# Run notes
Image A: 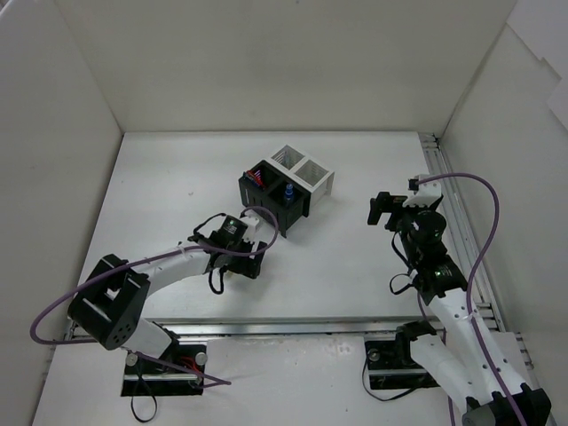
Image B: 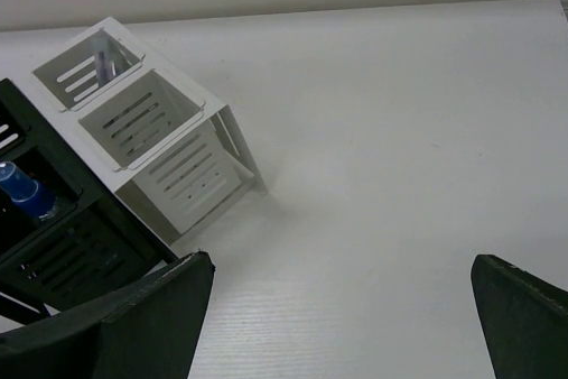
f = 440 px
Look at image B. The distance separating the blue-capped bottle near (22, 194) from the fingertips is 11 inches.
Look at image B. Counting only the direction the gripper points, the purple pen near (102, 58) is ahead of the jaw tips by 11 inches.
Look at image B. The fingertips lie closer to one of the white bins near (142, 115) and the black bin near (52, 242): the black bin.
